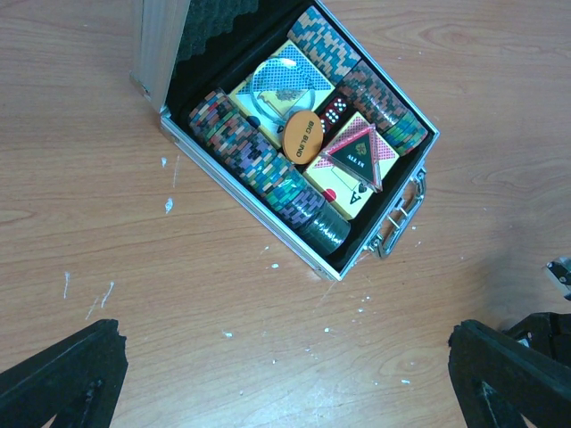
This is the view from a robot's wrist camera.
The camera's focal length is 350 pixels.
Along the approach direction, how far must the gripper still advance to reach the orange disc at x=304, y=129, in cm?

24.7cm

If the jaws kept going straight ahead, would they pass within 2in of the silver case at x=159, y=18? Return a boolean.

False

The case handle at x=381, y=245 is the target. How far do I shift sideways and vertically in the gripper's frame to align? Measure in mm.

Right: 93mm; down: 99mm

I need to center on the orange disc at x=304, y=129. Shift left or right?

Right

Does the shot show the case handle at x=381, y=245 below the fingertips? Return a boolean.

False

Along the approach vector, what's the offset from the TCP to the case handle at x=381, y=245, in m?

0.227m

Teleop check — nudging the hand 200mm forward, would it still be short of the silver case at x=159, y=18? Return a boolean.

False

